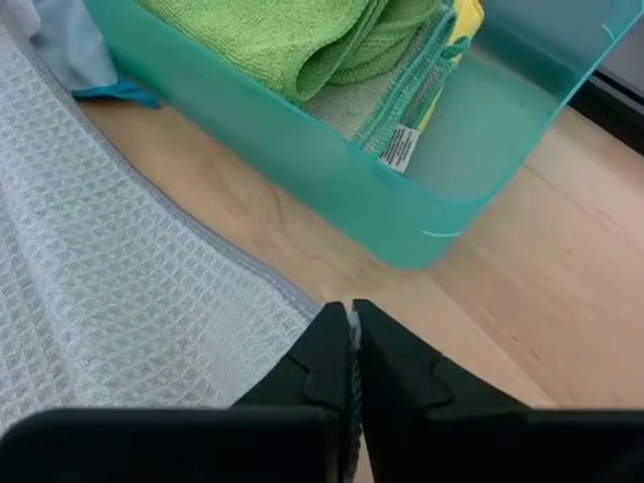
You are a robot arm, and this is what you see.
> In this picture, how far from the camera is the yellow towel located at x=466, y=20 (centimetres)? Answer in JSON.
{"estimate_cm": 23.4}
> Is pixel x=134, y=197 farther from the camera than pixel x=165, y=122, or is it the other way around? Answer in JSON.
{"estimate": "pixel x=165, y=122"}
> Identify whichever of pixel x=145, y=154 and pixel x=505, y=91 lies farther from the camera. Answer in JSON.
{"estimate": "pixel x=505, y=91"}
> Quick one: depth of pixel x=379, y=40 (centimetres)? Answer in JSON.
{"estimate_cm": 19.0}
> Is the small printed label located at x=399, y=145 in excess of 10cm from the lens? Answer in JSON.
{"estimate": true}
